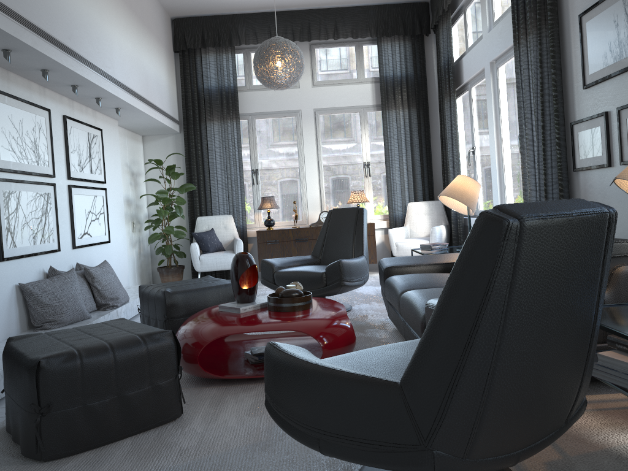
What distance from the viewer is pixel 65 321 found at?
3669 millimetres

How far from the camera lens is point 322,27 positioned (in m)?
6.70

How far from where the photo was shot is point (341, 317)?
2791mm

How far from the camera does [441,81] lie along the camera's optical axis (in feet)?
21.4

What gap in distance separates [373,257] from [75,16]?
4006mm

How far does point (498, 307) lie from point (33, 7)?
3266 mm

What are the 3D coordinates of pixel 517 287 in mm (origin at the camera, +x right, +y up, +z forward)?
(412, -150, 1100)

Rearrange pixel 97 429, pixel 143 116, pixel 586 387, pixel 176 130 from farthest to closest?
pixel 176 130, pixel 143 116, pixel 97 429, pixel 586 387

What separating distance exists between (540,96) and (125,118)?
398 cm

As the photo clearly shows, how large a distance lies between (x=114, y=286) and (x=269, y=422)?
105 inches

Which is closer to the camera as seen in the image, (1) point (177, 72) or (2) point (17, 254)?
(2) point (17, 254)

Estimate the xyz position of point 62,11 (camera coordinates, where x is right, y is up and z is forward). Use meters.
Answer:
(-1.68, 1.35, 3.63)

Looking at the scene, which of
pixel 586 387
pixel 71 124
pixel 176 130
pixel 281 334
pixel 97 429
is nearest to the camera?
pixel 586 387

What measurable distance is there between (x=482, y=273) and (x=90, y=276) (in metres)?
3.75

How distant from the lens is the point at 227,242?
6598mm

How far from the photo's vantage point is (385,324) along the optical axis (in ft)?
12.2

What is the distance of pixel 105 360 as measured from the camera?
204 cm

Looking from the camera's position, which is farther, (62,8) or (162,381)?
(62,8)

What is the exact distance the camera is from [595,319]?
4.15 ft

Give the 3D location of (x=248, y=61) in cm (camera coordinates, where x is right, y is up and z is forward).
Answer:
(-83, 193, 686)

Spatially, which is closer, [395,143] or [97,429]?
[97,429]

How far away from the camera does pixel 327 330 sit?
8.64 ft

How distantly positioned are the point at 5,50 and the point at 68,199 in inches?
58.4
